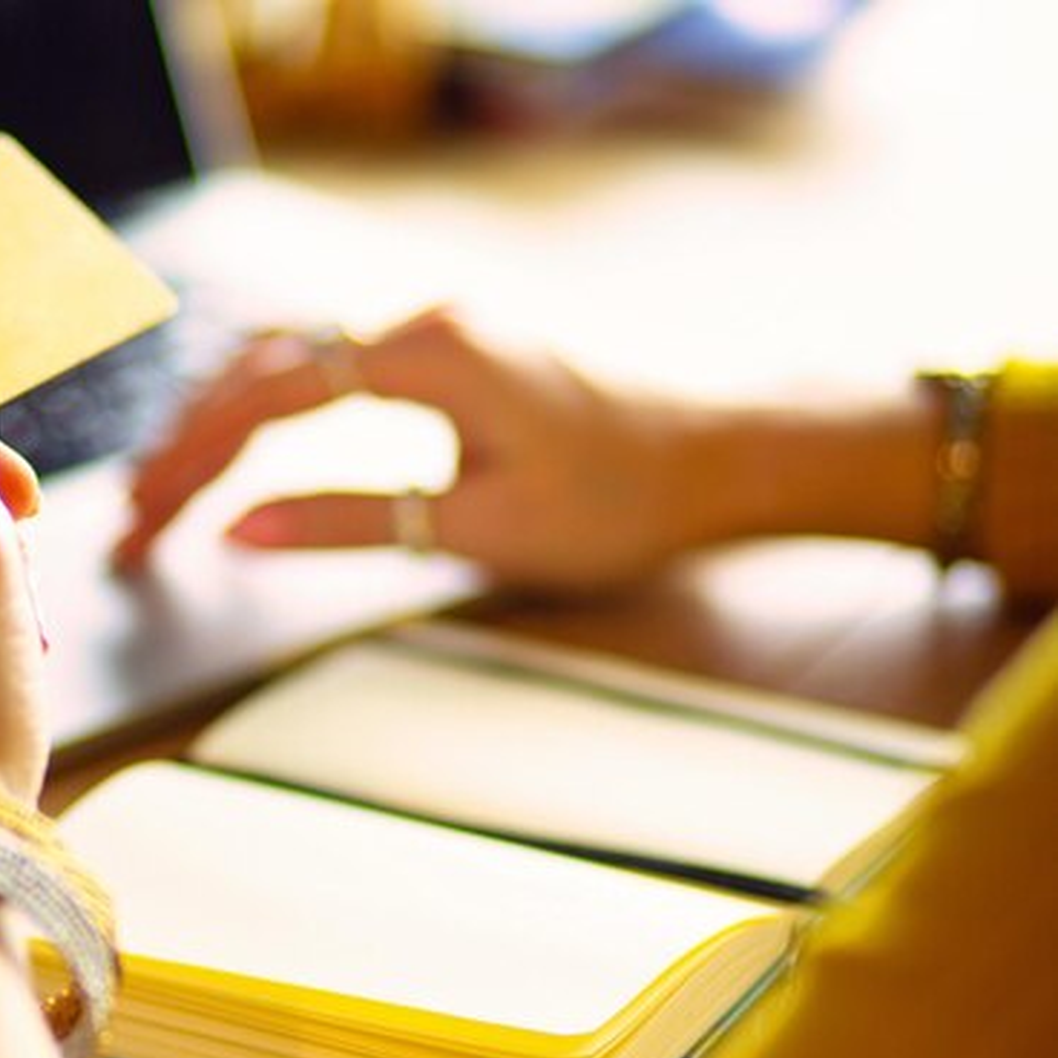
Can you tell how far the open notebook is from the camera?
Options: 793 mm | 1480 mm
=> 793 mm
